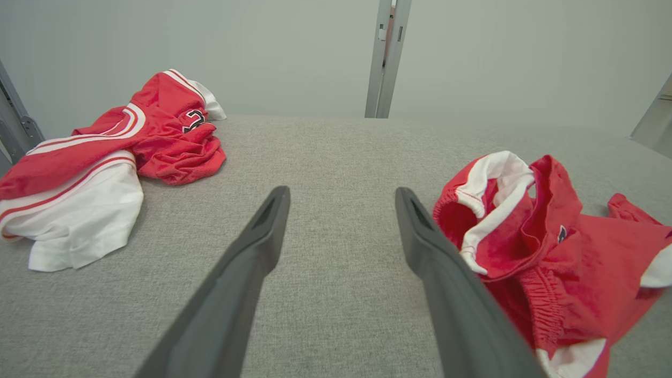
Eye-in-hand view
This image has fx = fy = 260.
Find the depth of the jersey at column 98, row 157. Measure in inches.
About 9.3 inches

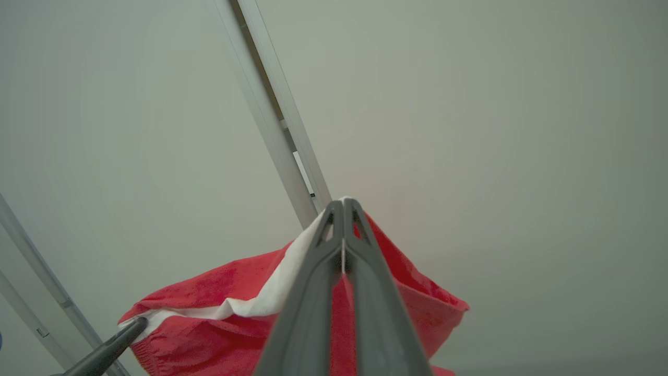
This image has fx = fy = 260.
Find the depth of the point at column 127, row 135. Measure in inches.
About 21.8 inches

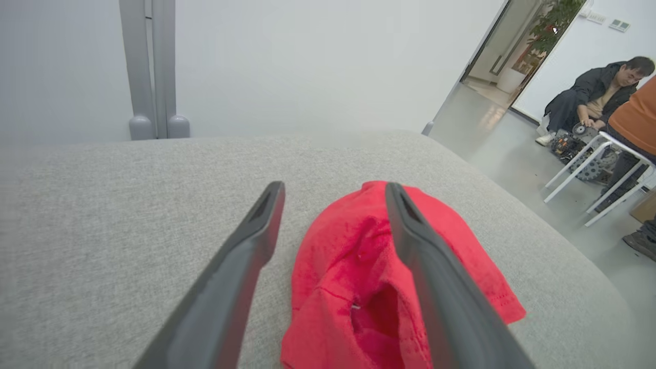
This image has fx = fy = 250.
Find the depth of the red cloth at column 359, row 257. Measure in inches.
About 5.9 inches

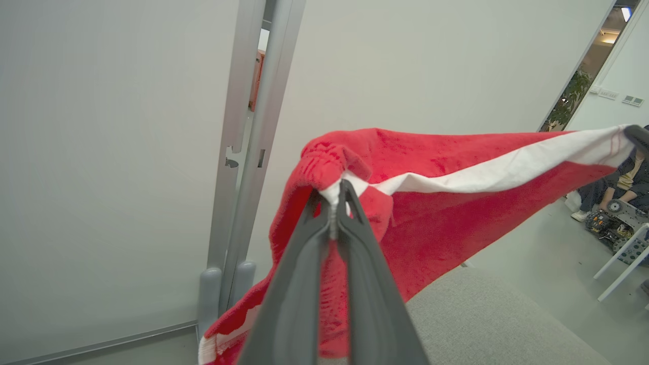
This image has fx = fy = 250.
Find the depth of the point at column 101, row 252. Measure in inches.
About 14.0 inches

